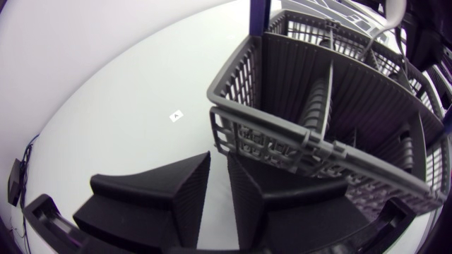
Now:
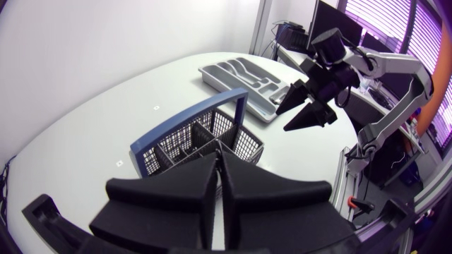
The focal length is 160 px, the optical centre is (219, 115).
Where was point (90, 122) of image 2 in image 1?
[129, 68]
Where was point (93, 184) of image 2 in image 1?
[125, 157]
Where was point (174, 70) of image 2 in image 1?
[242, 6]
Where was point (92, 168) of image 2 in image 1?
[125, 129]
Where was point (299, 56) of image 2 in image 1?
[365, 8]
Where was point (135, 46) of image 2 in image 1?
out of view
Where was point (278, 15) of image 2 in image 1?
out of view
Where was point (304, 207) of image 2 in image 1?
on the gripper
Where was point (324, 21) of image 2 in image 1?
out of view
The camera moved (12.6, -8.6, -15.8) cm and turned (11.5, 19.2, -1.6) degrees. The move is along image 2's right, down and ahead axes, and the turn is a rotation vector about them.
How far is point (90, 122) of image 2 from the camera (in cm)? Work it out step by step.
Same point in image 1: (129, 68)
Lens distortion: too large to triangulate
Depth ≈ 42.2 cm
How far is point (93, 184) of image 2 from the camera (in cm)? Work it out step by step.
Same point in image 1: (125, 157)
Lens distortion: too large to triangulate
Depth ≈ 28.3 cm
